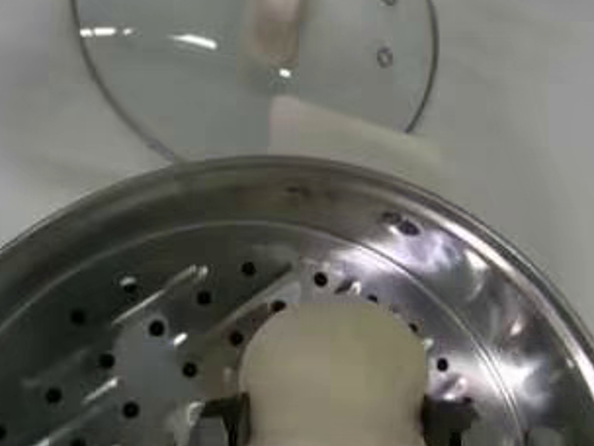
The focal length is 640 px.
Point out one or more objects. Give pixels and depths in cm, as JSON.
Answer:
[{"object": "perforated floor", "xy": [94, 396], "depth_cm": 26.8}, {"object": "cream baozi", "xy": [337, 368], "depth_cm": 22.4}]

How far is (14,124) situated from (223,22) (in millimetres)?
168

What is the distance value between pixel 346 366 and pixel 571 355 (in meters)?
0.104

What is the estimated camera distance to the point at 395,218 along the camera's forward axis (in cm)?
28.4

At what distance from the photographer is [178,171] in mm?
270

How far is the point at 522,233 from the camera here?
0.512m

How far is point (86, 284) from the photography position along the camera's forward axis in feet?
0.884

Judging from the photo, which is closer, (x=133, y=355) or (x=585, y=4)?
(x=133, y=355)

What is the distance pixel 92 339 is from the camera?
10.63 inches

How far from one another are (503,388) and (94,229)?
0.189 metres

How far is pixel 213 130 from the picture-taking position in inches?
18.29

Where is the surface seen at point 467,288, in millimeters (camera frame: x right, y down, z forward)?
(74, 29, 276)

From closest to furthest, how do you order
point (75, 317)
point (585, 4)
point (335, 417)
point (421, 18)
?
point (335, 417)
point (75, 317)
point (421, 18)
point (585, 4)

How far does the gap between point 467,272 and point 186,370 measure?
5.19 inches

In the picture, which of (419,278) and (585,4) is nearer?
(419,278)

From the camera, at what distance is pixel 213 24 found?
0.486m

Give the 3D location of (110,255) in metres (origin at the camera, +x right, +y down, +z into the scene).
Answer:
(-0.078, 0.014, 0.269)

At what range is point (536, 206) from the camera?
0.522 m
